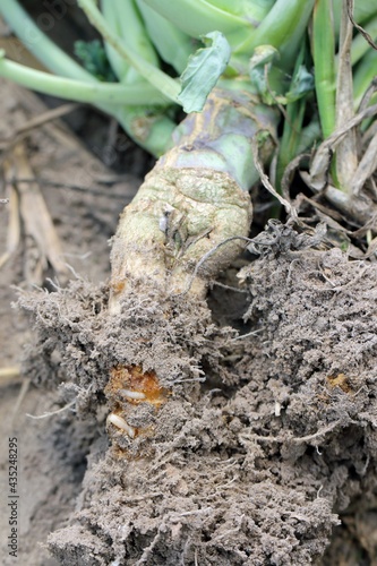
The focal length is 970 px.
Estimate the distance that separates the green leaf near (204, 71) and the spot at pixel (155, 444). -> The Euclidean distance from the green leaf near (204, 71) to the spot at pixel (155, 444) measures 10.4 centimetres.
Depth of the green leaf near (204, 71) from the viewer? -> In this image, the depth of the green leaf near (204, 71) is roughly 27.1 centimetres.
How far back from the lens is the spot at pixel (118, 443)? -> Along the camera's viewing axis, the spot at pixel (118, 443) is 26.2 centimetres out.
Compute the depth of the spot at pixel (156, 479) in camera coordinates. -> Measured from the camera, the spot at pixel (156, 479) is 25.4 centimetres away.
Not the pixel distance, the real one: how far is the spot at pixel (156, 479) from the spot at pixel (357, 99)? -> A straight line from the spot at pixel (156, 479) to the spot at pixel (357, 99) would be 12.7 centimetres long.
How far does the camera sit from the spot at pixel (155, 444)? -> From where the picture was taken, the spot at pixel (155, 444) is about 25.8 centimetres away.
